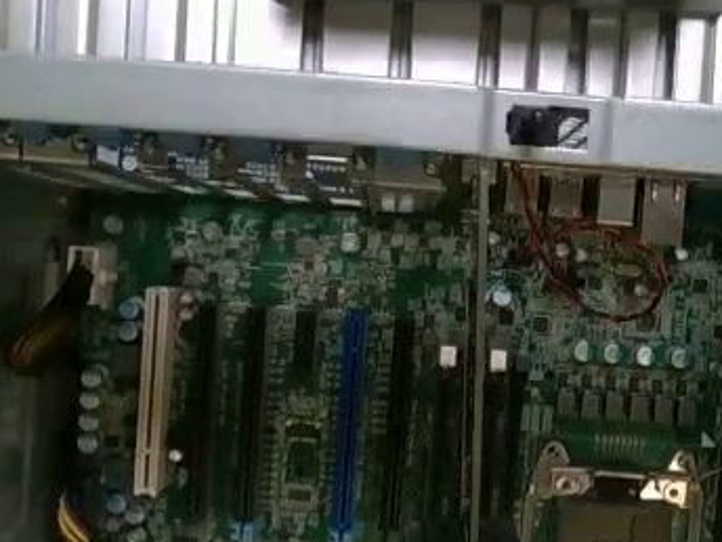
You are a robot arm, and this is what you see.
In this image, is the surface at (359, 517) over 0.2 metres away from the camera? Answer yes or no.
yes
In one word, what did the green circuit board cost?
Unknown
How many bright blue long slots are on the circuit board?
There is one bright blue long slot.
please estimate depth for the surface at (284, 49)
Report lengths in m.
0.372
The spot at (500, 414) — depth (m)?
0.342
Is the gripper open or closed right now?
I can't tell, because no gripper fingers are visible in the photo.
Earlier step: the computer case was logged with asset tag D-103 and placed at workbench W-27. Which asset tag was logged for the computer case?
The computer case was logged with asset tag D-103.
Calculate the distance from the surface at (324, 316) to the spot at (500, 414). Report lengths in m.
0.085
